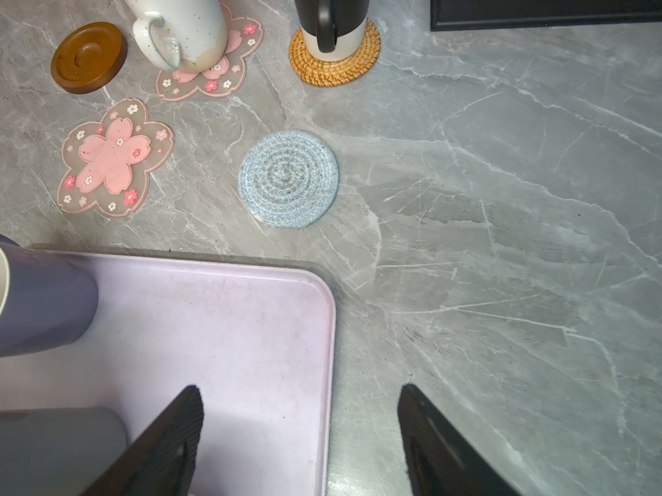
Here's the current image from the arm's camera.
<question>How far is the brown coaster located at (318, 73) in front of your fingers, counting only the direction they point? Round it. Reply in plain English.</question>
<answer>The forward distance from the fingertips along the approach axis to the brown coaster located at (318, 73) is 31 cm.</answer>
<question>Which one, up or down in the camera frame, makes the tool point straight at the brown coaster located at (318, 73)? Reply in plain English.</question>
<answer>In the camera picture, the jaws need to travel toward the brown coaster located at (318, 73) by going up.</answer>
<question>How far apart sideways are the gripper tips and the brown coaster located at (318, 73), and in what direction? Round it. Reply in plain English.</question>
<answer>The sideways correction needed to align the end effector with the brown coaster located at (318, 73) is 3 cm to the right.</answer>
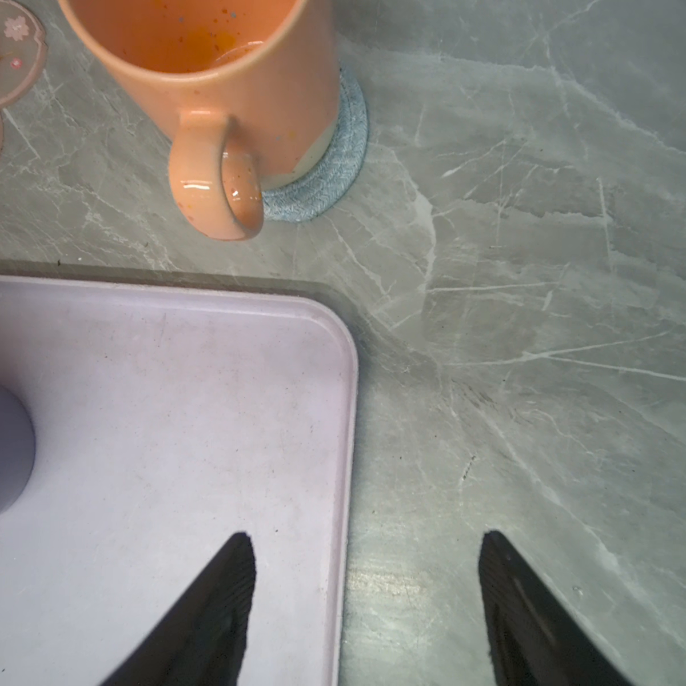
<question>How far is the grey-blue coaster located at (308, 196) in front of your fingers, counting only the direction they point? Round it. Reply in plain English.</question>
<answer>The forward distance from the fingertips along the approach axis to the grey-blue coaster is 16 cm.</answer>
<question>Which one, up or down in the camera frame, makes the tool point straight at the grey-blue coaster? Reply in plain English.</question>
<answer>In the camera picture, the jaws need to travel toward the grey-blue coaster by going up.</answer>
<question>How far apart sideways are the gripper tips and the orange cup, and in what direction? Round it. Reply in plain English.</question>
<answer>The sideways correction needed to align the end effector with the orange cup is 4 cm to the left.</answer>
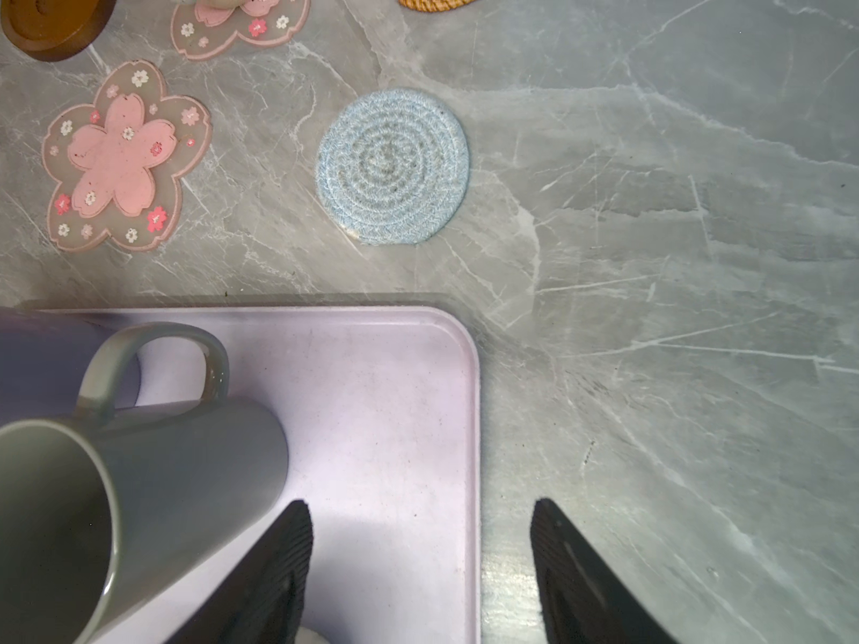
<question>How far is the brown coaster located at (123, 146) in front of your fingers, counting only the direction they point? Round it. Reply in plain English.</question>
<answer>The forward distance from the fingertips along the approach axis to the brown coaster located at (123, 146) is 25 cm.</answer>
<question>Which one, up or down in the camera frame, makes the tool point straight at the blue coaster located at (391, 175)? Reply in plain English.</question>
<answer>In the camera picture, the jaws need to travel toward the blue coaster located at (391, 175) by going up.</answer>
<question>How far apart sideways are the gripper tips and the brown coaster located at (123, 146), and in what direction? Round it. Reply in plain English.</question>
<answer>The sideways correction needed to align the end effector with the brown coaster located at (123, 146) is 23 cm to the left.</answer>
